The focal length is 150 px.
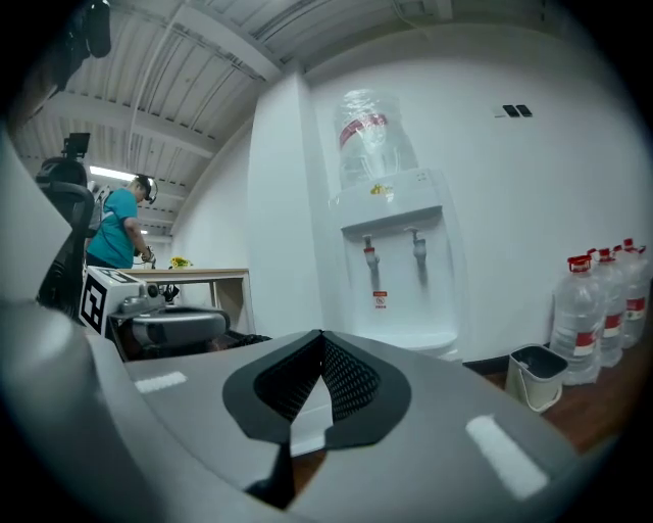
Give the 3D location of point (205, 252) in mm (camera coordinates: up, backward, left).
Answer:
(65, -2041, 1875)

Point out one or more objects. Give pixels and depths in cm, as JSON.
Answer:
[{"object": "table", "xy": [194, 275], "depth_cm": 91.2}, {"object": "dispenser", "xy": [393, 267], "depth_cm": 35.7}]

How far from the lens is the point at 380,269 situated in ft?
1.221

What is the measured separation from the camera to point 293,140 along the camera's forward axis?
2.564 feet

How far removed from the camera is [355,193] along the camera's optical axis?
372 mm

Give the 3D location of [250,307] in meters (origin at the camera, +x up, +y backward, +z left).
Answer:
(-0.454, -1.250, 0.669)

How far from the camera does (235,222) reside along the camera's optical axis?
5.015ft

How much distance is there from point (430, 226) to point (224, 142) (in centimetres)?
284.5

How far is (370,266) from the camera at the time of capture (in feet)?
1.113

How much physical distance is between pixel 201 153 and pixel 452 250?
3.277 meters

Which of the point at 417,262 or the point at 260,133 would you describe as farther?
the point at 260,133

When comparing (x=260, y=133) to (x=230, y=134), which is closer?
(x=260, y=133)

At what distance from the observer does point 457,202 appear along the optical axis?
561 millimetres

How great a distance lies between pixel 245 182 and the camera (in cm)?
145.8

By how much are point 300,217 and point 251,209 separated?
459 millimetres

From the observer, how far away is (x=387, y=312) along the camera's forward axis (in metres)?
0.358

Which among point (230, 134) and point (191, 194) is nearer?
point (230, 134)

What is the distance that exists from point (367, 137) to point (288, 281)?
2.230 feet
